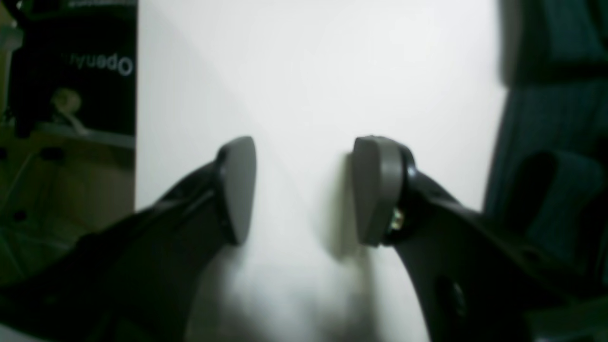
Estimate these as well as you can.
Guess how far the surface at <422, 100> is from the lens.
about 11.2 cm
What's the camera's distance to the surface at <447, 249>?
about 6.9 cm
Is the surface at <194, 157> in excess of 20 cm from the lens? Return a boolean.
false
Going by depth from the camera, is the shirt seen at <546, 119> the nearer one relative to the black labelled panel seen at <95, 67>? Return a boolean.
true
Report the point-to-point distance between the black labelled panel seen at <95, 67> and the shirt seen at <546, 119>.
about 84.4 cm
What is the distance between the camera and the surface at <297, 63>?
about 12.1 cm
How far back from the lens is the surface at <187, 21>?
about 13.1 cm
